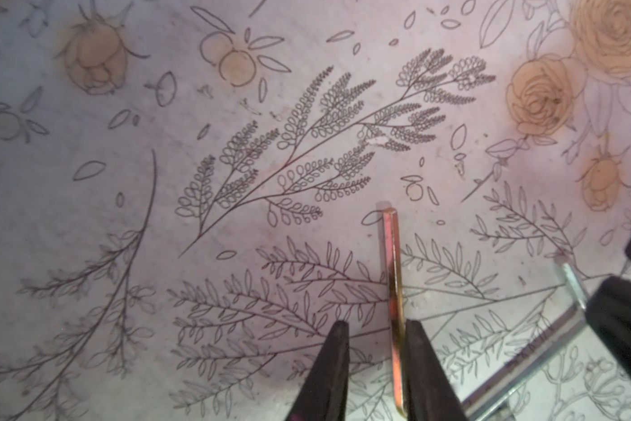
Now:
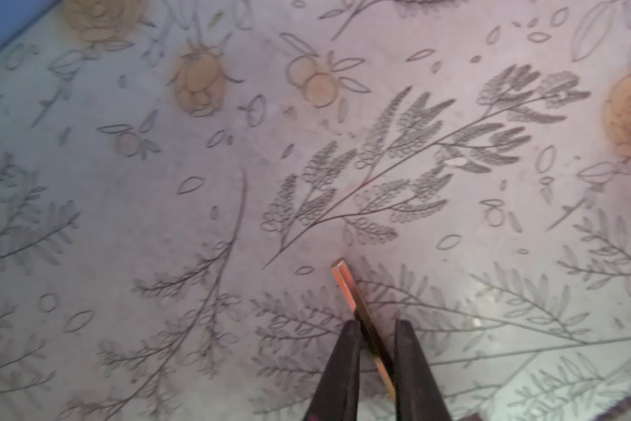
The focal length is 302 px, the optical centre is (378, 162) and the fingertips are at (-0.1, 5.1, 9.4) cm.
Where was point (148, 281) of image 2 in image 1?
[39, 279]
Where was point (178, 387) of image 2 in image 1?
[82, 393]
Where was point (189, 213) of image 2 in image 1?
[89, 201]
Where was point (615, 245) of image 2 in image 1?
[518, 212]
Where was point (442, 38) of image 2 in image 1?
[362, 20]
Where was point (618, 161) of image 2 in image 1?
[519, 138]
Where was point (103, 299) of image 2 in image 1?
out of view
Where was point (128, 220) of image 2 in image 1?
[10, 212]
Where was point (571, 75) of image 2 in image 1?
[479, 60]
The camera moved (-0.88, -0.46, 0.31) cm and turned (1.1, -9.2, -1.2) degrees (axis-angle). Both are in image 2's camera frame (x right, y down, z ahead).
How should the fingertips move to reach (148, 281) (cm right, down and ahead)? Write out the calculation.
In image 1: (39, 279)
Lens distortion: small
Without the rotation = (39, 279) rotated by (-1.1, 9.2, 1.2) degrees = (129, 263)
Parallax in x = 129 - 148 = -19 px
Pixels from centre = 129 - 378 = -249 px
Depth = (focal length * move right - pixels from centre * move ahead) / parallax = (302 * (-0.88) - (-249) * 0.31) / (-19) = (-265.76 - (-77.19)) / (-19) = -188.57 / (-19) = 9.9 cm
Right of the camera ≈ -7.6 cm
Down from the camera ≈ 3.6 cm
From the fingertips = (right, down, depth) - fingertips = (-7.6, 3.6, 9.9) - (-0.1, 5.1, 9.4) = (-7.5, -1.5, 0.5) cm
Would closing now pinch that exact spot? no
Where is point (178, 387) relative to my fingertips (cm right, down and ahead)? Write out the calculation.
In image 1: (82, 393)
Lens distortion: small
Without the rotation = (82, 393) rotated by (-1.1, 9.2, 1.2) degrees = (158, 367)
Parallax in x = 158 - 178 = -20 px
Pixels from centre = 158 - 378 = -220 px
Depth = (focal length * move right - pixels from centre * move ahead) / parallax = (302 * (-0.88) - (-220) * 0.31) / (-20) = (-265.76 - (-68.2)) / (-20) = -197.56 / (-20) = 9.9 cm
Right of the camera ≈ -6.6 cm
Down from the camera ≈ 6.9 cm
From the fingertips = (right, down, depth) - fingertips = (-6.6, 6.9, 9.9) - (-0.1, 5.1, 9.4) = (-6.5, 1.8, 0.5) cm
Would closing now pinch that exact spot? no
